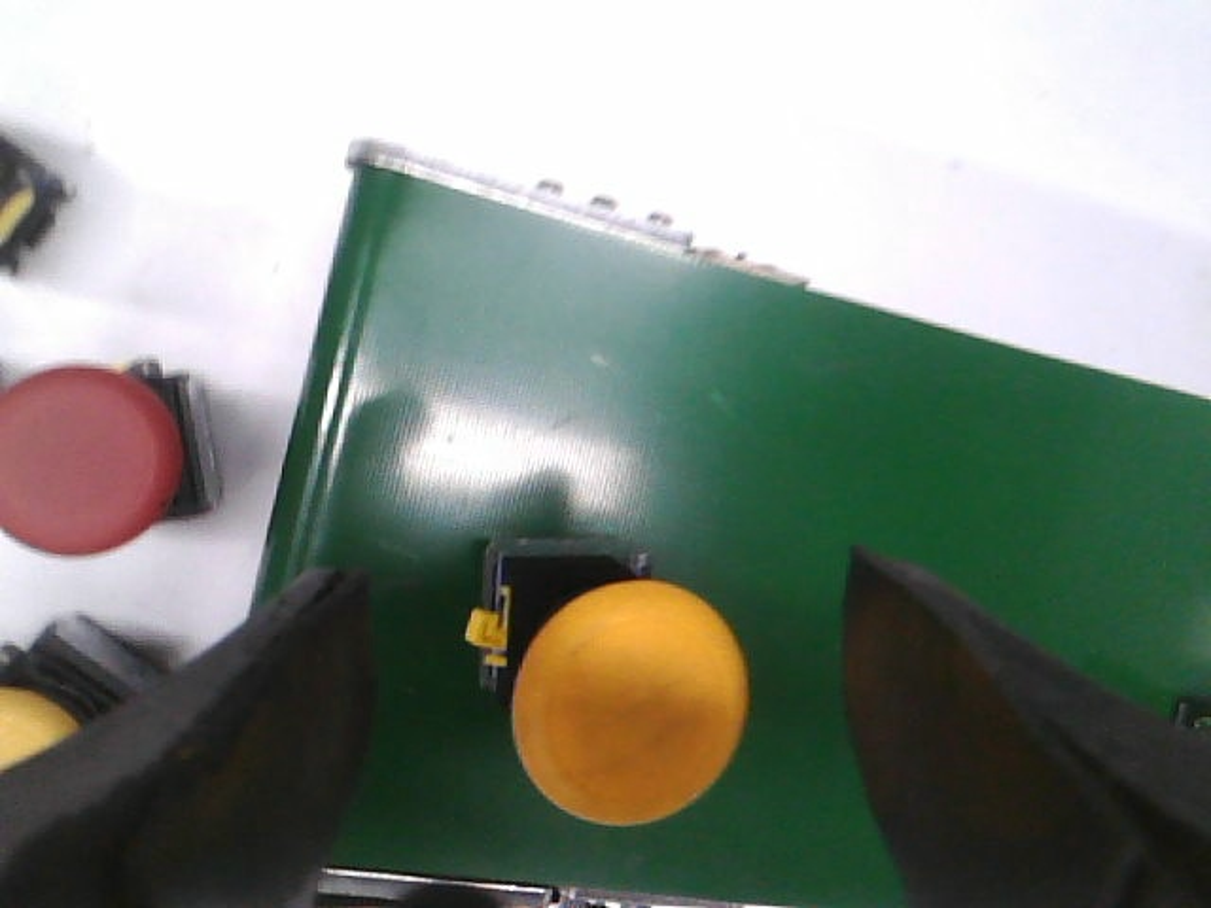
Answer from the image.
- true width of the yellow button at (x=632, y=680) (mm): 37
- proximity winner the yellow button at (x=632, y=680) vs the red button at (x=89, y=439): yellow button
